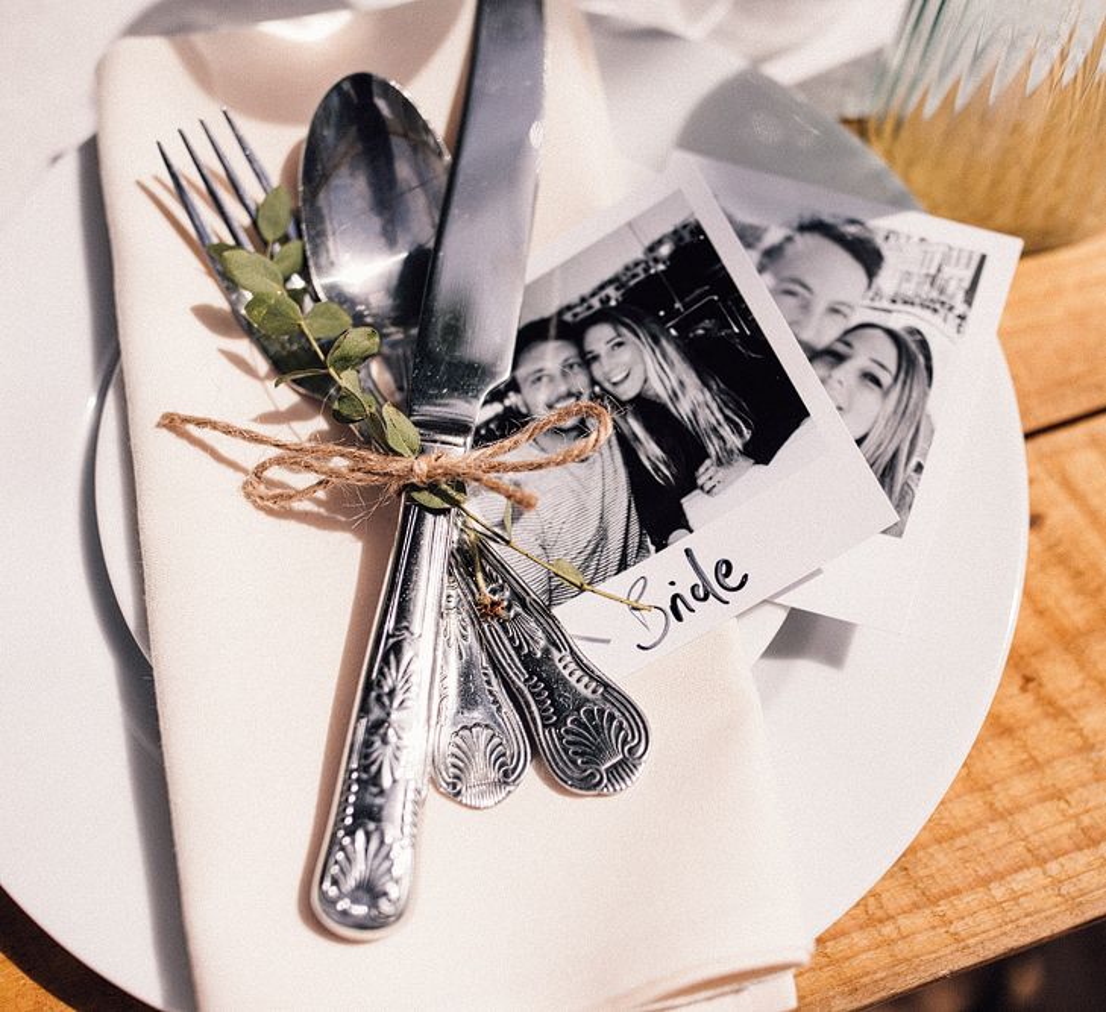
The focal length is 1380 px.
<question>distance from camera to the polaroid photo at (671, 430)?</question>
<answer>36.8 centimetres.</answer>
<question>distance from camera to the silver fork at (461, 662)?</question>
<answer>34.2 centimetres.</answer>
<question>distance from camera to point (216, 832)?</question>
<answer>32.6 centimetres.</answer>
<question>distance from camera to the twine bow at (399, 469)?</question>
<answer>33.9 centimetres.</answer>
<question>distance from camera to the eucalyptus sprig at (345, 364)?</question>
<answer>35.7 centimetres.</answer>
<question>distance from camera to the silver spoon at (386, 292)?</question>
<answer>38.3 centimetres.</answer>
